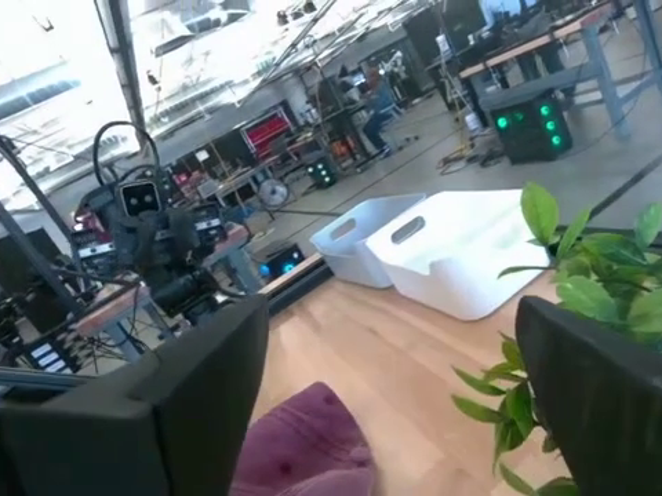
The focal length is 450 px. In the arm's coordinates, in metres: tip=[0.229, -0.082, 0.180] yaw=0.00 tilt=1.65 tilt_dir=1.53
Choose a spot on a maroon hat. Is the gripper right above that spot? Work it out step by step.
Maroon hat: at (309, 441)
Going straight down, the gripper lands: below the image
Offset right in the image ≈ -0.139 m
Offset up in the image ≈ 0.211 m
Image right, in the arm's axes = (cos(yaw), sin(yaw)) = (cos(0.00), sin(0.00)) = (1.000, 0.000)
Image up, in the arm's axes = (-sin(yaw), cos(yaw)) = (0.000, 1.000)
Move = offset right * image right + offset up * image up = -0.139 * (1.000, 0.000) + 0.211 * (0.000, 1.000) = (-0.139, 0.211) m
Goal = tip + move = (0.229, -0.082) + (-0.139, 0.211) = (0.090, 0.129) m
Length of the move = sqrt((-0.139)^2 + 0.211^2) = 0.253 m
Lined up (within 0.02 m)? 0.253 >= 0.02, so no
